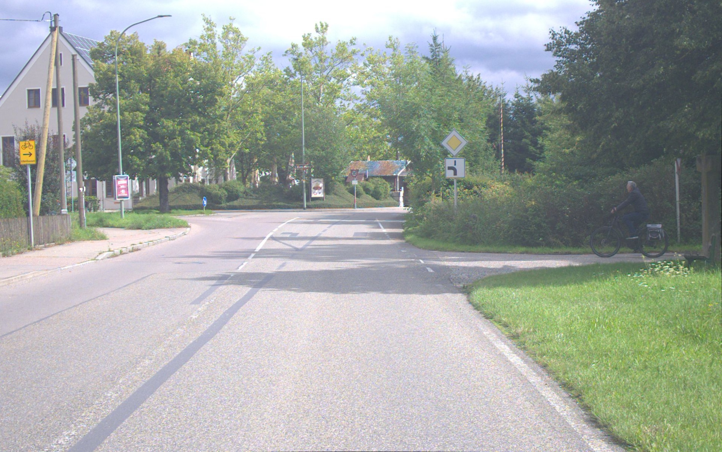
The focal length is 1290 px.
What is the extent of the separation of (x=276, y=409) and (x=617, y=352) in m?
4.08

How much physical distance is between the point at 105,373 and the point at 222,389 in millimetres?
1445

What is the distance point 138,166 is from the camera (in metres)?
79.1

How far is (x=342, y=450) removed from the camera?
786cm

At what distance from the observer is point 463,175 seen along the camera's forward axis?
3860 cm

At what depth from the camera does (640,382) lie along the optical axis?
10.2 meters

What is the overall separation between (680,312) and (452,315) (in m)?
3.09

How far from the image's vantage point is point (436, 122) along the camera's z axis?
43499mm

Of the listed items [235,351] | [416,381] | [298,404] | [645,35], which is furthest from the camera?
[645,35]

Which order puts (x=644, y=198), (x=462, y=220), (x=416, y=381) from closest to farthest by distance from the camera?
(x=416, y=381) < (x=644, y=198) < (x=462, y=220)

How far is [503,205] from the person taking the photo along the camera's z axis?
1613 inches

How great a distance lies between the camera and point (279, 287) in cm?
2174

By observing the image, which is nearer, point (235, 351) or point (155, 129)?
point (235, 351)

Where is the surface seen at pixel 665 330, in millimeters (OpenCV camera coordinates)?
(3195, 1134, 13440)

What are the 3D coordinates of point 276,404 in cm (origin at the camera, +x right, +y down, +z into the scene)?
(-61, 135, 957)

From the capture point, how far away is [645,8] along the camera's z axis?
22.2 meters

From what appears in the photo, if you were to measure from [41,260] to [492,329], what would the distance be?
54.7 feet

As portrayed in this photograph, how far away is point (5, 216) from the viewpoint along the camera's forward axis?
3511 cm

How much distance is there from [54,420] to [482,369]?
13.5 feet

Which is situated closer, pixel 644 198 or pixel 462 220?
pixel 644 198

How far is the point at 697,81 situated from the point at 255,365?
13422 millimetres

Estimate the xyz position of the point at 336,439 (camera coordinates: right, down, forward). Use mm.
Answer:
(-139, 1371, 8176)
